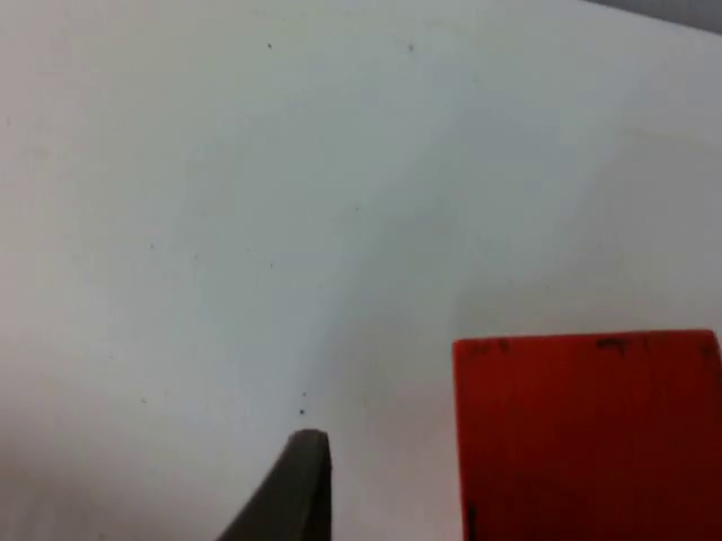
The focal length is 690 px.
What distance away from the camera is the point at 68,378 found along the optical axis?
0.644 feet

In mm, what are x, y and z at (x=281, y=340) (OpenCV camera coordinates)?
(-22, 14, 190)

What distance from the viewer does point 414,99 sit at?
0.205 meters

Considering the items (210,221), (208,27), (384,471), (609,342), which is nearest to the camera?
(609,342)

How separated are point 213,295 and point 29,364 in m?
0.057

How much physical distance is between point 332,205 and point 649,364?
0.103m

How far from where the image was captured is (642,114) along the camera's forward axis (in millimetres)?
193

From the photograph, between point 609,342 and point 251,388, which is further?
point 251,388

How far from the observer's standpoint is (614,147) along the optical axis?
191 mm

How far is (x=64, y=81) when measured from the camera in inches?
8.93

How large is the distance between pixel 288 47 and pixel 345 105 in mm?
29

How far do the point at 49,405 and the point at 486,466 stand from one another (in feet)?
0.430

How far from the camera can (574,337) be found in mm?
129

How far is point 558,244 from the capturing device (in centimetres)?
18.6

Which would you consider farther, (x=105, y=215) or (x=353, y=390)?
(x=105, y=215)

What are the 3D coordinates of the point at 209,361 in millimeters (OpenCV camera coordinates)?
(-42, 20, 191)

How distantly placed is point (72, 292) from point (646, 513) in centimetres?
16.3

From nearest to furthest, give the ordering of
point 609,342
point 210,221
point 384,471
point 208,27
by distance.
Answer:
point 609,342 < point 384,471 < point 210,221 < point 208,27

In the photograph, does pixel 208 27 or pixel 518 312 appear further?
pixel 208 27

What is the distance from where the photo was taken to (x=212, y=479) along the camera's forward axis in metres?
0.182

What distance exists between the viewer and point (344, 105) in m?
0.208

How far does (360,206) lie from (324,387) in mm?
53

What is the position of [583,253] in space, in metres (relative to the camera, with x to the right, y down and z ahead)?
(0.060, -0.010, 0.184)
